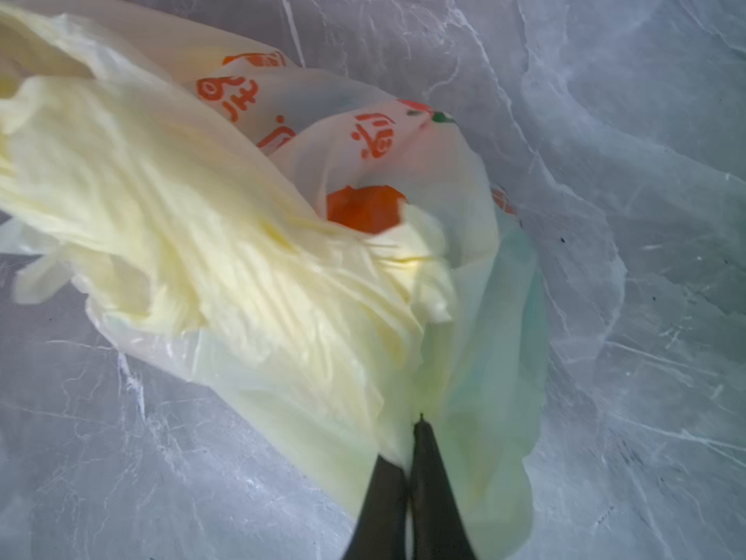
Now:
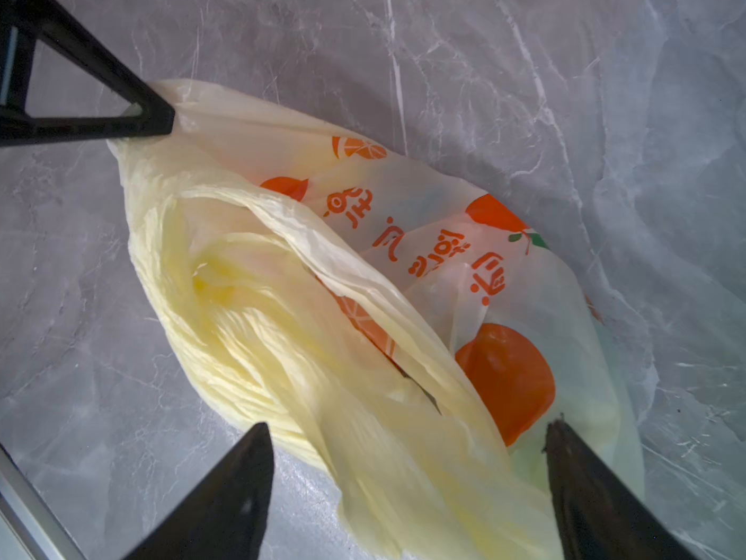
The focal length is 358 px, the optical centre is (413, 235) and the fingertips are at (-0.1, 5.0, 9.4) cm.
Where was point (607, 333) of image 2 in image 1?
[561, 233]
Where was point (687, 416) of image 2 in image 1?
[664, 302]
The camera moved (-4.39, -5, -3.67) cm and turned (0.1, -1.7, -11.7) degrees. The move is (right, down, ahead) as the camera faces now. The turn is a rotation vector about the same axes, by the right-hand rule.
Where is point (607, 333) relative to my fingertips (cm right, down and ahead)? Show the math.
Same point in image 1: (561, 233)
Lens distortion: small, but non-square pixels can throw off triangulation
Depth ≈ 27.3 cm
Right of the camera ≈ 14.9 cm
Down from the camera ≈ 7.0 cm
From the fingertips = (right, down, depth) - fingertips = (14.9, 7.0, 27.3) - (-0.1, 5.0, 9.4) = (15.0, 2.0, 17.9) cm
Between the fingers? no
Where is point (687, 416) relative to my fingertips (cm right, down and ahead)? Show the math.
Same point in image 1: (664, 302)
Lens distortion: small, but non-square pixels can throw off triangulation
Depth ≈ 25.6 cm
Right of the camera ≈ 19.7 cm
Down from the camera ≈ 12.1 cm
From the fingertips = (right, down, depth) - fingertips = (19.7, 12.1, 25.6) - (-0.1, 5.0, 9.4) = (19.8, 7.1, 16.2) cm
Between the fingers? no
